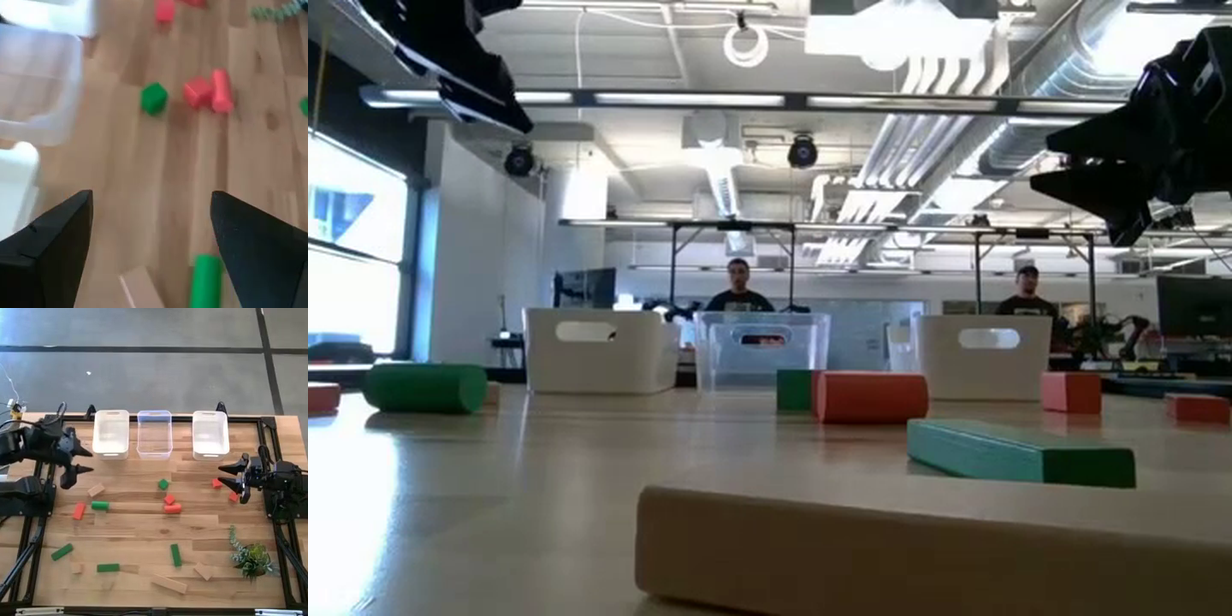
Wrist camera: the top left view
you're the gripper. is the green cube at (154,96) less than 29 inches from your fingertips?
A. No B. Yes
B. Yes
